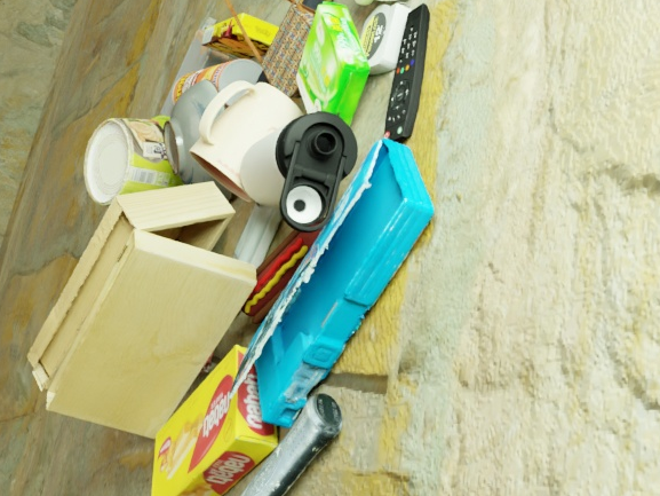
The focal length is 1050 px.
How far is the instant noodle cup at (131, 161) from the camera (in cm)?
142.9
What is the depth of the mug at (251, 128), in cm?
106.5
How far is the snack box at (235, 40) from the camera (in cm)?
129.1
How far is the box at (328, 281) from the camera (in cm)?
84.5
